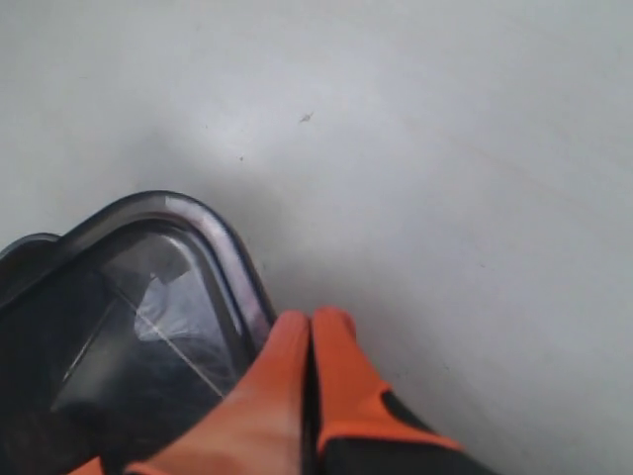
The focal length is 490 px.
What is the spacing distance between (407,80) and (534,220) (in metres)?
0.079

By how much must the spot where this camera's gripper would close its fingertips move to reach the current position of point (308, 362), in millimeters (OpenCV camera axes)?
(-1, -4, -26)

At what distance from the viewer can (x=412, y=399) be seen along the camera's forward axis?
18.3 cm

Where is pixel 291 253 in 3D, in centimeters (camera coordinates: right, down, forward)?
(-1.1, 1.7, 21.6)

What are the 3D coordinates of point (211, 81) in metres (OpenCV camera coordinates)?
(-0.054, -0.071, 0.256)

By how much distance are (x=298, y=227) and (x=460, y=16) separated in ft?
0.371

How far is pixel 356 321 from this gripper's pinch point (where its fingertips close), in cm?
8.0

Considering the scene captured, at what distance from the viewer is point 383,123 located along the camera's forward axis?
21.1 centimetres

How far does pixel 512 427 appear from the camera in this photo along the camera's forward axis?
0.168 m

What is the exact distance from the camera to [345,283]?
203 mm

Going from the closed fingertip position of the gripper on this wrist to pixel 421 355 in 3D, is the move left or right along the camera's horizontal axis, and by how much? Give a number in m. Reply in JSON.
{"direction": "right", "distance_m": 0.041}

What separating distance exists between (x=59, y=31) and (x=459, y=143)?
0.271 meters

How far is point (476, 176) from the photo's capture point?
0.625 feet

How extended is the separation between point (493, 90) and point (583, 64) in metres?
0.032

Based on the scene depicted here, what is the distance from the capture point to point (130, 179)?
26.6cm

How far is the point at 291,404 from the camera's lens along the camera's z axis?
0.250ft

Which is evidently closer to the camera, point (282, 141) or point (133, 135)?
point (282, 141)

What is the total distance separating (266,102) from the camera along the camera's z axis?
239 millimetres

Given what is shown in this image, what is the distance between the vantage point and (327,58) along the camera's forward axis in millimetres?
230

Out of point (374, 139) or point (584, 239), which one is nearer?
point (584, 239)

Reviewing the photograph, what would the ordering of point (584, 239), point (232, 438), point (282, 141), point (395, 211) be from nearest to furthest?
point (232, 438) < point (584, 239) < point (395, 211) < point (282, 141)

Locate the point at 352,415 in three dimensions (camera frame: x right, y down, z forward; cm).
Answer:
(0.6, 3.0, 7.4)

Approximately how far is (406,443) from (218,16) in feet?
0.821

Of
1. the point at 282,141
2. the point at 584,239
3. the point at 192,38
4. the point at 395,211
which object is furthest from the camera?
the point at 192,38

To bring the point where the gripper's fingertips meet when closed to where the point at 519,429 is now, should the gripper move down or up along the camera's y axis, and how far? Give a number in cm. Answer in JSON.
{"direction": "down", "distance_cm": 4.1}

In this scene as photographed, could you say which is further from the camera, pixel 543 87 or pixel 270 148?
pixel 270 148

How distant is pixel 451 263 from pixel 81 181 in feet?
0.693
